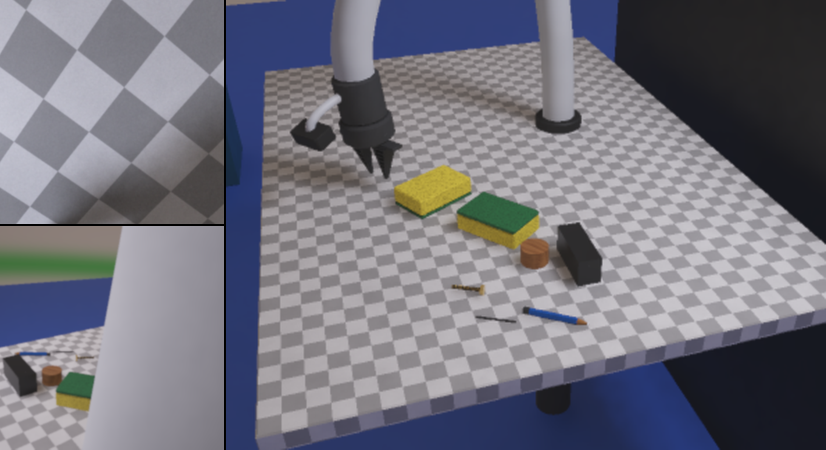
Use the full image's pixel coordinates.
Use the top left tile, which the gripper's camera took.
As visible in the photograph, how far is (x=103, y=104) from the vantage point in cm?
11.3

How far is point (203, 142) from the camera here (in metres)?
0.120

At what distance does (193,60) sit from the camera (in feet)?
0.368

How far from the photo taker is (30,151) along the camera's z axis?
11.5cm

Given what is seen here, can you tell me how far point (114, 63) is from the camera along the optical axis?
0.110 m

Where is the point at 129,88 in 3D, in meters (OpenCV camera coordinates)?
(0.008, -0.010, 0.113)

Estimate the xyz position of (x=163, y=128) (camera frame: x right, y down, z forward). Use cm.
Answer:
(2.4, 0.8, 11.8)

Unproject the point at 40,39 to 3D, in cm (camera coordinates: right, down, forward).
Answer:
(-3.1, -3.1, 10.5)

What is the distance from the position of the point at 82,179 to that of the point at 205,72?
0.075 m

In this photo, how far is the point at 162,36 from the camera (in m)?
0.109

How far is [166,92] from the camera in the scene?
11.4cm

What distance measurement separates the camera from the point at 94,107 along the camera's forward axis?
11.3 centimetres

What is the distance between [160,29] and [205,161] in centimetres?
6.5

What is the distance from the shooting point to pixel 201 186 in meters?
0.125
